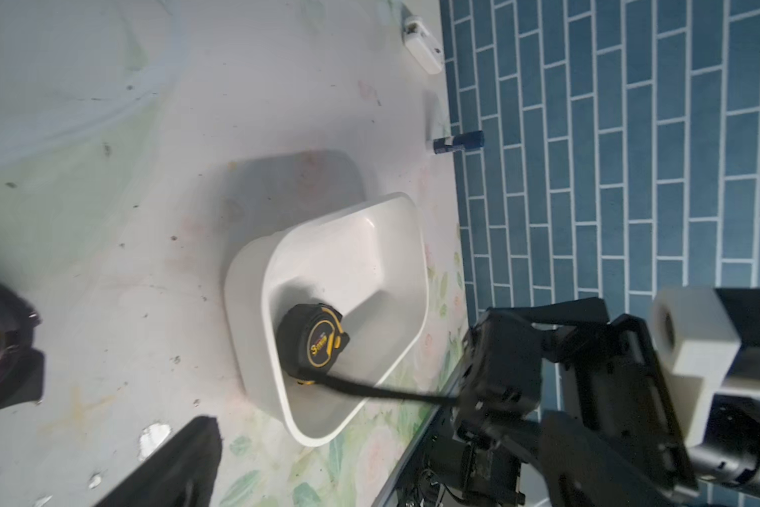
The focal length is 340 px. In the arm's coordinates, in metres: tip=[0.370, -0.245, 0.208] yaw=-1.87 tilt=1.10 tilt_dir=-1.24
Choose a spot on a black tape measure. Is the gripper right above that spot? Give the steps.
Black tape measure: pixel (311, 336)
Spot straight below the gripper: (100, 337)
Gap right in the image ≈ 0.137 m
Gap up in the image ≈ -0.021 m
Image right, in the arm's axes = (cos(yaw), sin(yaw)) = (cos(-1.87), sin(-1.87)) = (-0.295, -0.956)
Image up, in the arm's axes = (-sin(yaw), cos(yaw)) = (0.956, -0.295)
Move = gap right × image right + gap up × image up = 0.137 × (-0.295, -0.956) + (-0.021) × (0.956, -0.295) = (-0.060, -0.125) m
New position = tip + move = (0.370, -0.245) + (-0.060, -0.125) = (0.310, -0.370) m
Length of the move = √((-0.060)² + (-0.125)²) = 0.139 m
Lined up (within 0.02 m)? 0.139 ≥ 0.02, so no
